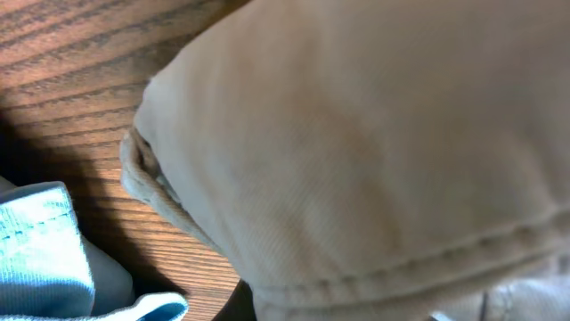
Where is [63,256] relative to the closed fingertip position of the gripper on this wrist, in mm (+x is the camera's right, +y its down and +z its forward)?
(-80, 1, 9)

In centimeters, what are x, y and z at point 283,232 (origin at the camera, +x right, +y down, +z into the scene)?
(-0.1, 1.6, 6.4)

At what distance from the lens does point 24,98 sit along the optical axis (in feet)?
0.30

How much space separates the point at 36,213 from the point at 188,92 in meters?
0.07

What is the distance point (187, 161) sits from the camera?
74 millimetres

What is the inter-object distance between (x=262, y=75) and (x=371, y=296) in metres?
0.05

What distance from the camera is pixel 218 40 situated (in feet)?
0.22

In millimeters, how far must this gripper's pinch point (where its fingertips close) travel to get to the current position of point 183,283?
79

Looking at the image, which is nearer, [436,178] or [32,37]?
[436,178]

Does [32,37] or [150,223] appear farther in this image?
[150,223]

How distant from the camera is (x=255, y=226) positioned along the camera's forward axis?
0.221ft

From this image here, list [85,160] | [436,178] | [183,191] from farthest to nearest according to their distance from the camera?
[85,160] → [183,191] → [436,178]

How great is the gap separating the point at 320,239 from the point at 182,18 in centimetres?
6.0

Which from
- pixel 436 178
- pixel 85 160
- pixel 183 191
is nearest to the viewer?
pixel 436 178

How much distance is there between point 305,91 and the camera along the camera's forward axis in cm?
6.1

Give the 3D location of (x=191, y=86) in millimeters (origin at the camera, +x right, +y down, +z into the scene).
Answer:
(-23, -18, 70)

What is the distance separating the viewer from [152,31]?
0.233ft

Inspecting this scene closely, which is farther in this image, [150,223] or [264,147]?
[150,223]

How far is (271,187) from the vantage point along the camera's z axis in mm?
64

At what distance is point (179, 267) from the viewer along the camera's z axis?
0.14m

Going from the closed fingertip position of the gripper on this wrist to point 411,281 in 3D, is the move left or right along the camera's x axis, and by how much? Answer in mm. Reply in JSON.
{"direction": "right", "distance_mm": 26}

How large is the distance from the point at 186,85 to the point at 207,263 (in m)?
0.09

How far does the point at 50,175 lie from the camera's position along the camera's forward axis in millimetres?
112

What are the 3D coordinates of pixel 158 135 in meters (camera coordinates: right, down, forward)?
(-0.034, -0.007, 0.077)

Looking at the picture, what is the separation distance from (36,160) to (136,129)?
6.0 cm

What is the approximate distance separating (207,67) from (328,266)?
5.3cm

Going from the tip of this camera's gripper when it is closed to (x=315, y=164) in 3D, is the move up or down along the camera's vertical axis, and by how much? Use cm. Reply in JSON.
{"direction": "up", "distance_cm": 3.3}
